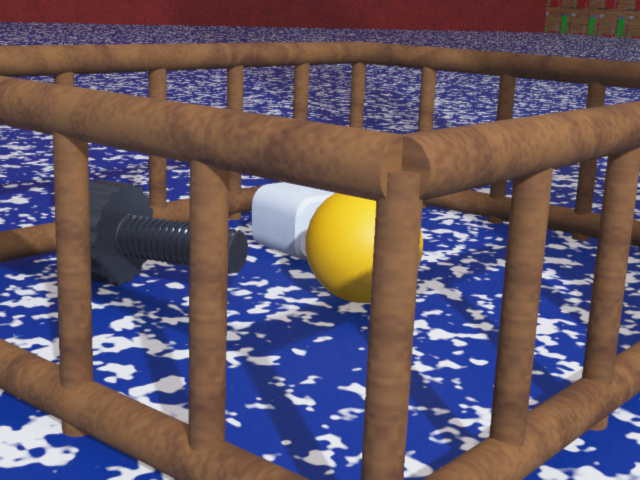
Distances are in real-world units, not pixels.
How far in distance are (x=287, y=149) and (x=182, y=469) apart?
78 millimetres

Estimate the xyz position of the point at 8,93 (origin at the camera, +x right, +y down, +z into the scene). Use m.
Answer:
(-0.074, -0.035, 0.221)

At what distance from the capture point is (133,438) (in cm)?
21.1

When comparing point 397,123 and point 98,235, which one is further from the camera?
point 397,123

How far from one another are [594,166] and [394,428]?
306 mm

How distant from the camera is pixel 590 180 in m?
0.441

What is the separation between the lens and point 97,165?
0.591m

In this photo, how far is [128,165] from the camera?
0.595 meters

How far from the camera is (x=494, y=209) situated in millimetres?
473

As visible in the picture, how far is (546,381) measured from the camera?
0.910ft

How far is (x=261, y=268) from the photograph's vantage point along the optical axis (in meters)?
0.381

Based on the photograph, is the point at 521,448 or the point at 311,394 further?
the point at 311,394

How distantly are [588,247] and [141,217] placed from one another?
0.212m

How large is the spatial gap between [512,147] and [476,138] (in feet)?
0.037

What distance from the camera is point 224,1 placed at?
337.7cm

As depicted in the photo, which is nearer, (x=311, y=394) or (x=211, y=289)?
(x=211, y=289)

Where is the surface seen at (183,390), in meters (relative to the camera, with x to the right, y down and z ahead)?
(-0.038, 0.042, 0.261)
